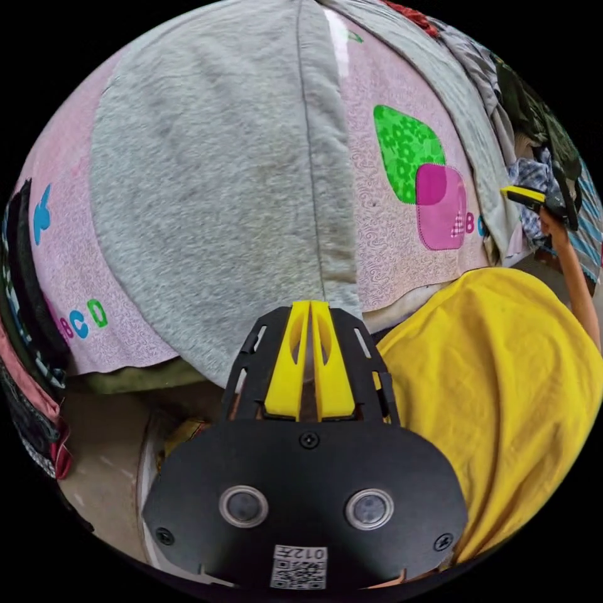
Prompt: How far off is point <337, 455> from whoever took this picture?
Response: 0.043 meters.

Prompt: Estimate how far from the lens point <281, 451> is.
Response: 0.044 meters.

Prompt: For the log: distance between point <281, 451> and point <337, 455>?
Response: 0.018 meters.

